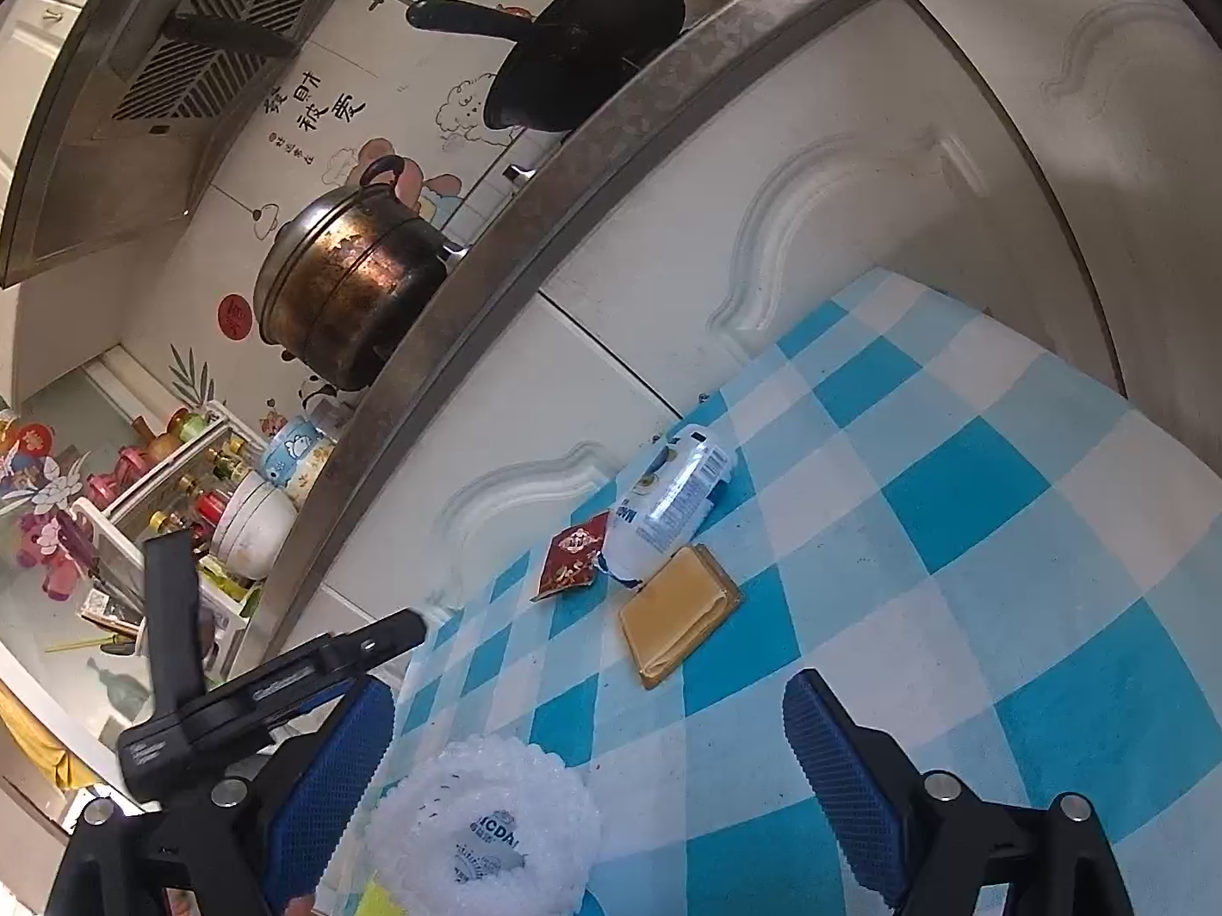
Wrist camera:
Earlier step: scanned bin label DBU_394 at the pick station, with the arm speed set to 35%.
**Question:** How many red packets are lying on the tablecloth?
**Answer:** There is one red packet on the tablecloth.

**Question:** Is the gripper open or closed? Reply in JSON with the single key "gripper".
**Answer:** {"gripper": "open"}

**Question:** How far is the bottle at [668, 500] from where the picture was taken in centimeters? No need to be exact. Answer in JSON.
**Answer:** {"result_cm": 28}

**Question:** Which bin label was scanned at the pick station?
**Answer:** The bin label scanned was DBU_394.

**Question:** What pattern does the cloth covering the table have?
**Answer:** Blue and white checks

